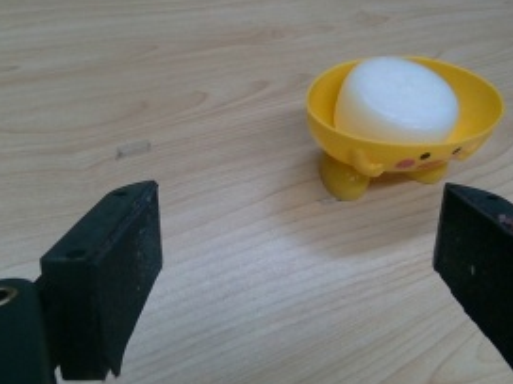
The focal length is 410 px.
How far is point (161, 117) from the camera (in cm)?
27.2
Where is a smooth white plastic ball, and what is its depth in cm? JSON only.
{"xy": [398, 102], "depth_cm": 21.4}
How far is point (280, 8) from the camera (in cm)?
38.3
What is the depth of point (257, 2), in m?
0.383
